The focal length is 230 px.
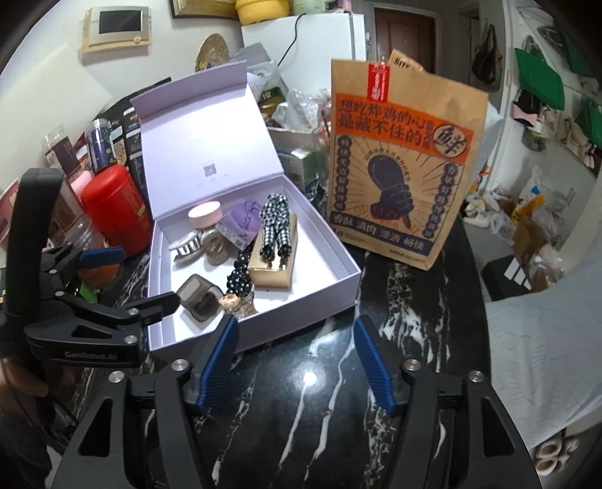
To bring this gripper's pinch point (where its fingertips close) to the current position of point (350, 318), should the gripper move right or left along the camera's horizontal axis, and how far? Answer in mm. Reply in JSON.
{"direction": "right", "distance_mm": 59}

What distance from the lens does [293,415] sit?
0.18 meters

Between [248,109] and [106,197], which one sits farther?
[248,109]

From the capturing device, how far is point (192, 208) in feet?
1.08

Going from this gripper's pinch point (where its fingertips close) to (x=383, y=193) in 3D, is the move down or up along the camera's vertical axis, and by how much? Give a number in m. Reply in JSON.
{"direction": "up", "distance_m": 0.107}

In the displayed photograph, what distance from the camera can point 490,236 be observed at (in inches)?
48.49

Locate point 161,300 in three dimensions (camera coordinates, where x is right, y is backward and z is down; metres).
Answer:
(-0.098, -0.145, 0.031)

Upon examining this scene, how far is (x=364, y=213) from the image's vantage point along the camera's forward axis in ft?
0.89

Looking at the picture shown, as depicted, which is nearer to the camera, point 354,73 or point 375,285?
point 354,73

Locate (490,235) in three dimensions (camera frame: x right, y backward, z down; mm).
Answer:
(1411, -1240, -155)

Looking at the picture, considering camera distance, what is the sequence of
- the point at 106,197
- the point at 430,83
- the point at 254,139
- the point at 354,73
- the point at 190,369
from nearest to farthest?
the point at 190,369 < the point at 430,83 < the point at 354,73 < the point at 106,197 < the point at 254,139

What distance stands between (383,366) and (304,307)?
0.14m

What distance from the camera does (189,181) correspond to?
326 millimetres

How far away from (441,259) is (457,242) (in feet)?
0.19

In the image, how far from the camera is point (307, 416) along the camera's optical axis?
7.15 inches

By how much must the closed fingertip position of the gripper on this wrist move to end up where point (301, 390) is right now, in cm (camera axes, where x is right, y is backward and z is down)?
(0.4, -7.1, 9.4)

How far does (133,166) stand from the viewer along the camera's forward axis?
35.1 centimetres

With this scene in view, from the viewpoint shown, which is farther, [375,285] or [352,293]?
[375,285]

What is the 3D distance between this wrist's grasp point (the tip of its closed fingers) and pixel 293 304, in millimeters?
78

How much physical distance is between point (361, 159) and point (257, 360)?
0.788 ft

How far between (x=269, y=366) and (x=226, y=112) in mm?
402

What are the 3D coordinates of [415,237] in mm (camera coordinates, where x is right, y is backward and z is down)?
(143, -253, -23)

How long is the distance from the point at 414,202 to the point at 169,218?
34.1 centimetres

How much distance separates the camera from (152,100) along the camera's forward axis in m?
0.29

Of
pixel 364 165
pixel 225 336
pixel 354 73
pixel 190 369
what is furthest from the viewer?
pixel 364 165

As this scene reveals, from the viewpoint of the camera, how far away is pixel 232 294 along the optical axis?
0.791 ft

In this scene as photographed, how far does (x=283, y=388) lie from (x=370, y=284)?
0.519 feet
